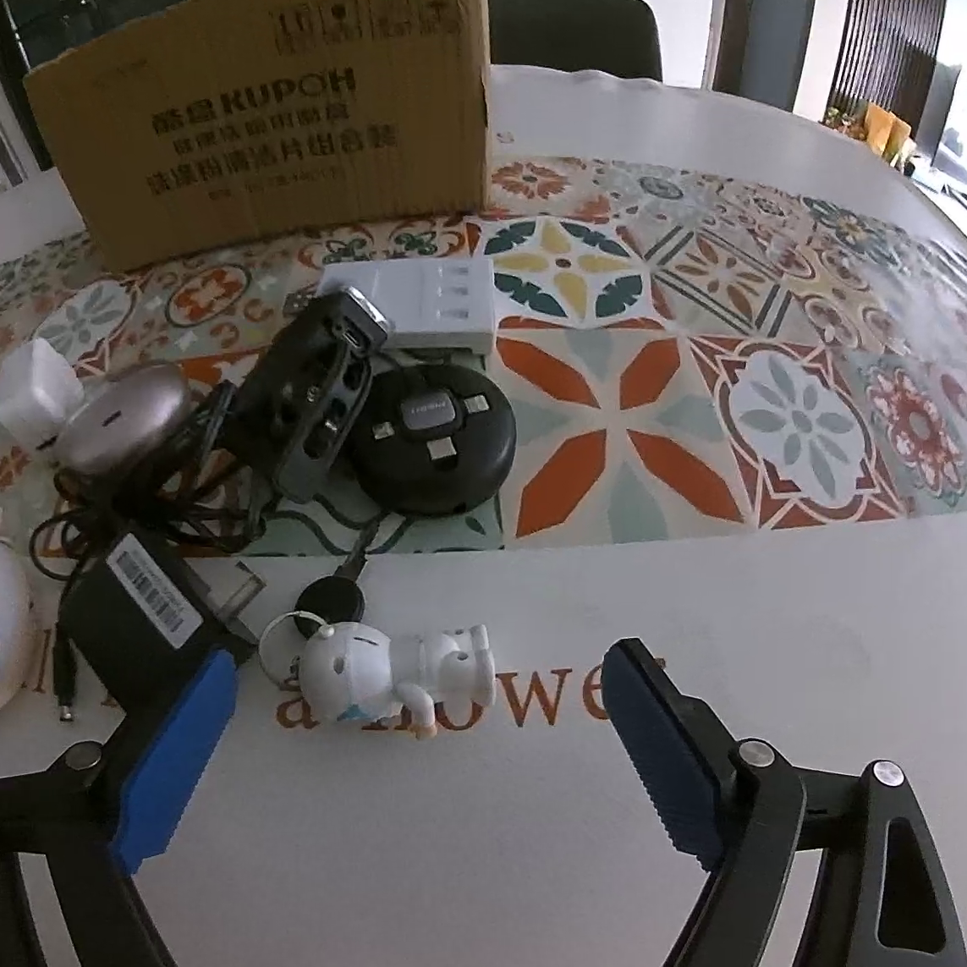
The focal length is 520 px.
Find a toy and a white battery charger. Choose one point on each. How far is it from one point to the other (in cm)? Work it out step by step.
Toy: at (355, 673), depth ≈ 12.3 cm
White battery charger: at (435, 303), depth ≈ 19.8 cm
Offset across the image ≈ 12.4 cm
Depth offset = 19.8 - 12.3 = 7.5 cm
Straight-line distance = sqrt(offset across the image^2 + depth offset^2) = sqrt(12.4^2 + 7.5^2) = 14.5 cm
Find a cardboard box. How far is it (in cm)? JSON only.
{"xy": [317, 92], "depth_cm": 18.4}
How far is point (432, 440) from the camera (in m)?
0.15
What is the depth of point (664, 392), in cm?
18.9
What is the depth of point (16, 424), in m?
0.17
